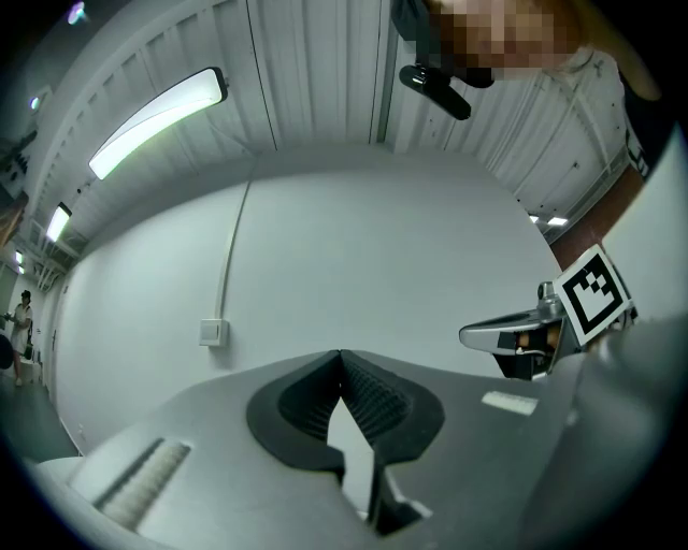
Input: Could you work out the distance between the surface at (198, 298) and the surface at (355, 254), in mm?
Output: 627 mm.
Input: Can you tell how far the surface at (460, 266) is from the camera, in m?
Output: 0.582 m.
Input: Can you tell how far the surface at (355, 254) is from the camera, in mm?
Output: 591 mm.
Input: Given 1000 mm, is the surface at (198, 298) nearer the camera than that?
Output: Yep.
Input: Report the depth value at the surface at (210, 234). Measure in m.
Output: 0.626 m.
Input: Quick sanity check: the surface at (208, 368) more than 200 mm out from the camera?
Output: Yep.
